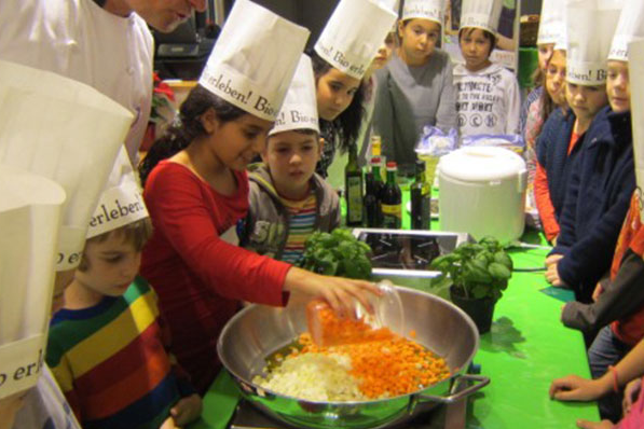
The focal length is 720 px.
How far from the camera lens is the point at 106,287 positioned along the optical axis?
1278mm

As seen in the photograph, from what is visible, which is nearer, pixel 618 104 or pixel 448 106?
pixel 618 104

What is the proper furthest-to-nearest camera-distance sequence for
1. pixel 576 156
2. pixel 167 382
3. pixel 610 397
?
pixel 576 156, pixel 610 397, pixel 167 382

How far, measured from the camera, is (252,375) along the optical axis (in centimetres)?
136

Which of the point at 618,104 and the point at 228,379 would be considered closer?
the point at 228,379

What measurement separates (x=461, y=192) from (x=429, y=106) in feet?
4.10

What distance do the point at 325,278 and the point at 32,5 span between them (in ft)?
2.84

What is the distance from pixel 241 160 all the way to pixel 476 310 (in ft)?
2.06

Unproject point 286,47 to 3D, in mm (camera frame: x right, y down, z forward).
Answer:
(-78, -379, 1674)

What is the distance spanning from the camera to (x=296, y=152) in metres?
1.90

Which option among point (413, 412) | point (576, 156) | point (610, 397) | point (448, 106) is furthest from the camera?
point (448, 106)

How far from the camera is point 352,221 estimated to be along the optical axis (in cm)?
230

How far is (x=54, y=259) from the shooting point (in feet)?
2.51

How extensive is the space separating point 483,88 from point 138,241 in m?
2.28

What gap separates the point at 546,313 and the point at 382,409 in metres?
0.84

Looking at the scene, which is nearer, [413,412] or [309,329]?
[413,412]

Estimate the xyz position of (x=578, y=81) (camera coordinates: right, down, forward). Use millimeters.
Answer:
(774, -401, 2138)

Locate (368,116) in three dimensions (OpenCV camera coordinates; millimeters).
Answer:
(180, -371, 2763)

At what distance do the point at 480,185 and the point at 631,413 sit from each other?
1.08 meters

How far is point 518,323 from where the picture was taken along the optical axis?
171 centimetres

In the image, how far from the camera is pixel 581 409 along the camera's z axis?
1.33m

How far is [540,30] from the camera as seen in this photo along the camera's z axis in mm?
2961

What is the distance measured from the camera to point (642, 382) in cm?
118
